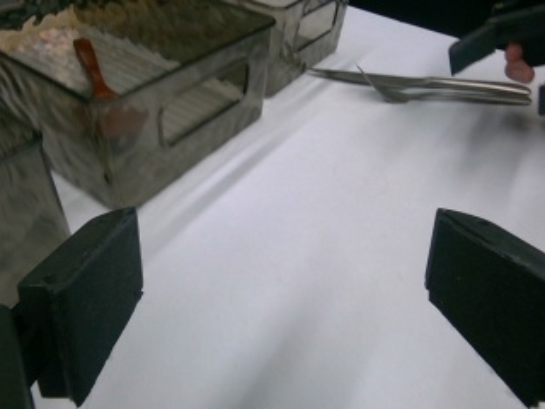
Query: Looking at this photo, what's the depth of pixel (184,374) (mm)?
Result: 161 mm
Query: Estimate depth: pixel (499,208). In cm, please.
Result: 26.8 cm
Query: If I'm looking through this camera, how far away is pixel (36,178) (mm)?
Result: 146 mm
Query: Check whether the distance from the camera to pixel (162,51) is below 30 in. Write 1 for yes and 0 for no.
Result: 1
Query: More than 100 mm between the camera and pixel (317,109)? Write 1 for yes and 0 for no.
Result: 1
